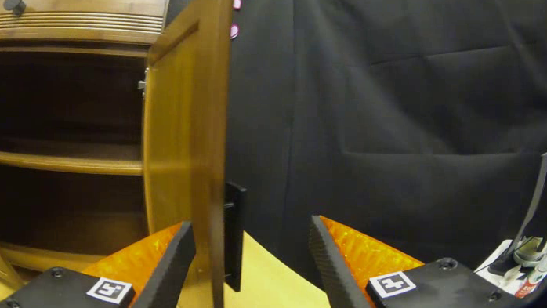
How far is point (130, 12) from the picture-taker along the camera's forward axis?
30.1cm

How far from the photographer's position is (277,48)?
104.1 centimetres

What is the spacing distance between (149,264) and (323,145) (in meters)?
0.982

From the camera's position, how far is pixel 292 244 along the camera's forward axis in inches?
46.21

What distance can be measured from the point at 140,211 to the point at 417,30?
1.169 m

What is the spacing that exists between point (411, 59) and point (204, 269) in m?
0.878

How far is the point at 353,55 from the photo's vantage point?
896 mm

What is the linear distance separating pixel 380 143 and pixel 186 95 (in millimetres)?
800

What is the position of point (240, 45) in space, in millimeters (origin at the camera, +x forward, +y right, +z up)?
(959, -135, 516)

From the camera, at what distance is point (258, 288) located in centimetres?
55.5

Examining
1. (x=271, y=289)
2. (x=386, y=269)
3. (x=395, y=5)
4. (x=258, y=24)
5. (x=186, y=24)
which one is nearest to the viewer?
(x=386, y=269)

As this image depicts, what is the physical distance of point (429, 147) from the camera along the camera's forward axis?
0.705 metres

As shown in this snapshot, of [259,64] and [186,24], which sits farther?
[259,64]

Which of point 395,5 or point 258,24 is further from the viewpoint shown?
point 258,24

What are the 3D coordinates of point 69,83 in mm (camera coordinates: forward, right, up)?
(520, -590, 208)

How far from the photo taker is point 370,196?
877 millimetres

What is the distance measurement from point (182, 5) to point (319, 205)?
1.112m

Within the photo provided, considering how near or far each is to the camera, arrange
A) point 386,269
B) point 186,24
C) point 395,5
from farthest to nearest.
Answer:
point 395,5 → point 186,24 → point 386,269

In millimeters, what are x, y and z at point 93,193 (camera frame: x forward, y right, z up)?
(648, -566, -170)

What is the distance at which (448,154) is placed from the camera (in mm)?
654

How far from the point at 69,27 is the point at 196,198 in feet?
1.219

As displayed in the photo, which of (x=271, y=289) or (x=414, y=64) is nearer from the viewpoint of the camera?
(x=271, y=289)

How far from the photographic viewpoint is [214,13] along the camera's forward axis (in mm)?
137
